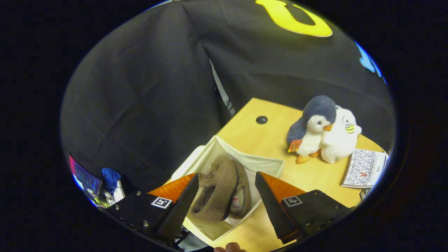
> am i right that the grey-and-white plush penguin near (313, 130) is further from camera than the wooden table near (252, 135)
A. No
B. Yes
A. No
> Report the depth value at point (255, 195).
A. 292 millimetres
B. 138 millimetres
A. 292 millimetres
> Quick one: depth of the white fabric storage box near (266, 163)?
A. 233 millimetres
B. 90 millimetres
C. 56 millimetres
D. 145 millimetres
A. 233 millimetres
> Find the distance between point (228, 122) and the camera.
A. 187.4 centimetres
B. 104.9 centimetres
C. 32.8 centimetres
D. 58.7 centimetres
D. 58.7 centimetres
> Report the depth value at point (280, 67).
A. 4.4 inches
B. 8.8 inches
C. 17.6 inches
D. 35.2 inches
C. 17.6 inches
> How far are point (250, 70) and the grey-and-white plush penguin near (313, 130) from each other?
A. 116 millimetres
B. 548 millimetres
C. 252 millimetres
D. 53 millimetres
B. 548 millimetres
